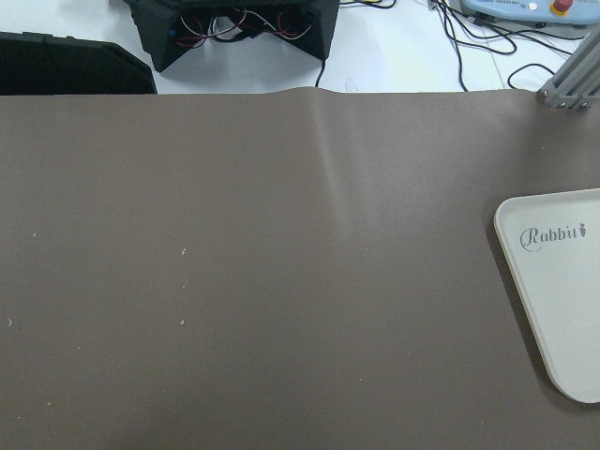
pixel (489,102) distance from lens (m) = 0.57
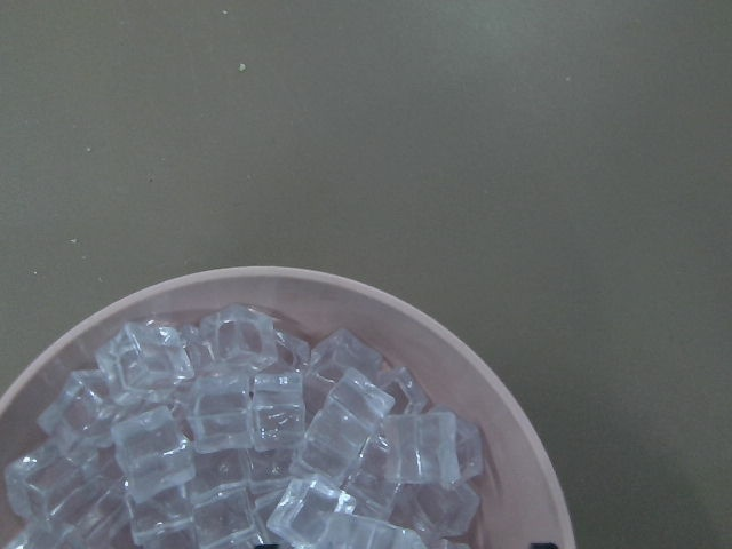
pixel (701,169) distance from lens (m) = 0.28
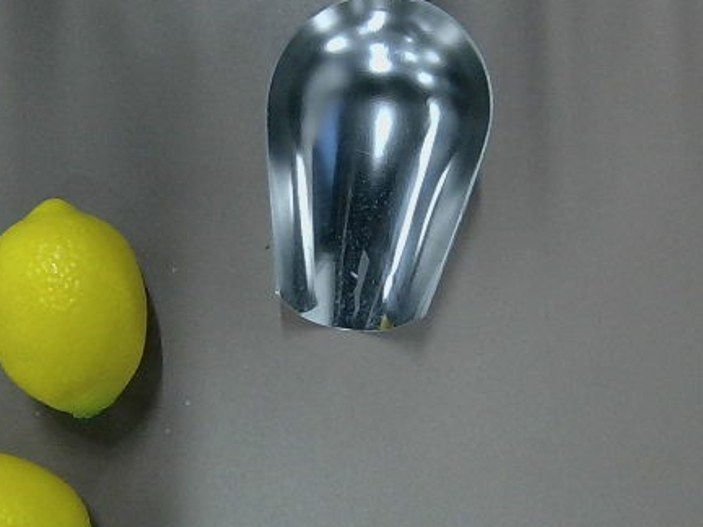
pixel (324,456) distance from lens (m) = 0.36
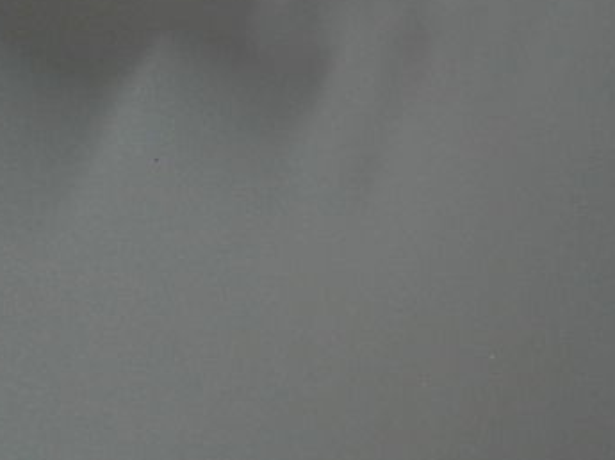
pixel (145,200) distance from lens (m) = 0.38
